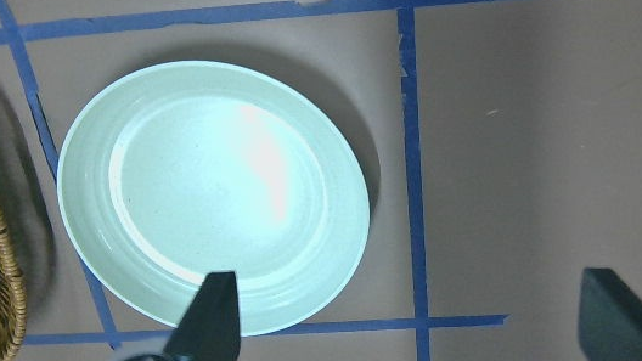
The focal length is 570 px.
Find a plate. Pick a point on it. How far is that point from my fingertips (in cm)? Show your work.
Where the fingertips would meet: at (407, 283), depth ≈ 15.9 cm
Plate: at (213, 197), depth ≈ 37.6 cm
Ahead = object depth − fingertip depth = 37.6 − 15.9 = 21.7 cm
Right of the fingertips ≈ -11.3 cm
Down from the fingertips ≈ -0.4 cm
Total distance = √(ahead² + right² + down²) = √(21.7² + (-11.3)² + (-0.4)²) = 24.5 cm
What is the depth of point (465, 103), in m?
0.350
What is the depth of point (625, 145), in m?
0.357
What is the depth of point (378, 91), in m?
0.349
